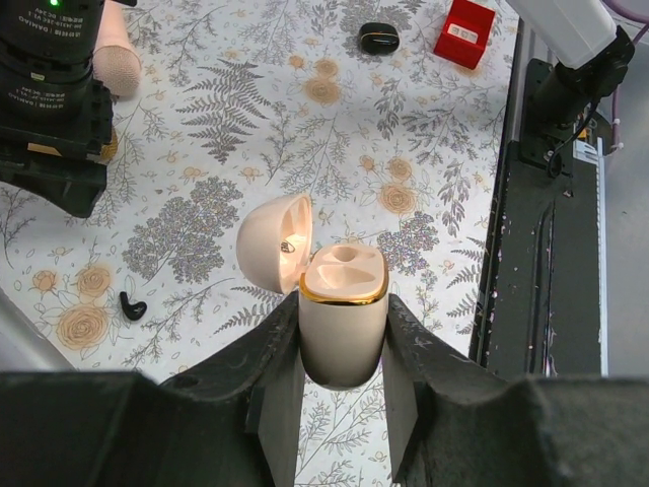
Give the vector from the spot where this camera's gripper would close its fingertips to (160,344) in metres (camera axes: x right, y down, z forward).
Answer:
(-0.146, 0.066, 0.229)

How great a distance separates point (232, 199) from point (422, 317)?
0.738 feet

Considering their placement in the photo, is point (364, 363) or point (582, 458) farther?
point (364, 363)

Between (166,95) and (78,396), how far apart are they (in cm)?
52.7

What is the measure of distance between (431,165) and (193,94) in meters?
0.288

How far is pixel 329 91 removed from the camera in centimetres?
54.3

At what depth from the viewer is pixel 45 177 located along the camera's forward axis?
1.058 feet

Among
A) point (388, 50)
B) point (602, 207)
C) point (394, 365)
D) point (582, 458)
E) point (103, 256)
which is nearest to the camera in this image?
point (582, 458)

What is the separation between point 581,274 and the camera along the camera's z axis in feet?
1.533

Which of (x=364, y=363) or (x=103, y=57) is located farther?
(x=103, y=57)

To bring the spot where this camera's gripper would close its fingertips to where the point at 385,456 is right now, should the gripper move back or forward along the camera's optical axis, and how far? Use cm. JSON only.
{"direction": "forward", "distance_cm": 21.2}

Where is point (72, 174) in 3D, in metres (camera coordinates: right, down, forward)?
(-0.186, -0.051, 0.333)

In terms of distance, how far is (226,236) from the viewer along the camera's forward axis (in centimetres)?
43.3

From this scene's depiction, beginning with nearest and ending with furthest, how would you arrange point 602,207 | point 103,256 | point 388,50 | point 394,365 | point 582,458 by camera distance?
1. point 582,458
2. point 394,365
3. point 103,256
4. point 602,207
5. point 388,50

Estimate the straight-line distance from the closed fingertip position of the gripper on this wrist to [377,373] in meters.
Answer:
0.264

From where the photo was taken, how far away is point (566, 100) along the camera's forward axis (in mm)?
521

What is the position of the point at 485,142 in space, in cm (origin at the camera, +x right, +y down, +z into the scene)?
(20.4, -12.8, 54.1)

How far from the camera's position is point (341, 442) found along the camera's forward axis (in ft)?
1.183

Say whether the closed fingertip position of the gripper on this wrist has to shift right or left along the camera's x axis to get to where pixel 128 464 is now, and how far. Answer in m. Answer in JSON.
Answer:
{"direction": "left", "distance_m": 0.023}

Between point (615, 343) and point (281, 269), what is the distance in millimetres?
464

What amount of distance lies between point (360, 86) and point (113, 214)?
327mm

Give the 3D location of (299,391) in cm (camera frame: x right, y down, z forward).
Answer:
(-0.7, 4.1, 12.1)

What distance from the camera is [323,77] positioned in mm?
553

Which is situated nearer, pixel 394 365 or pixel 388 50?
pixel 394 365

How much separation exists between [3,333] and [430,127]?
1.556 feet

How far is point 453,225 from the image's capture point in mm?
477

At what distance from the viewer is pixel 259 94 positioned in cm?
52.4
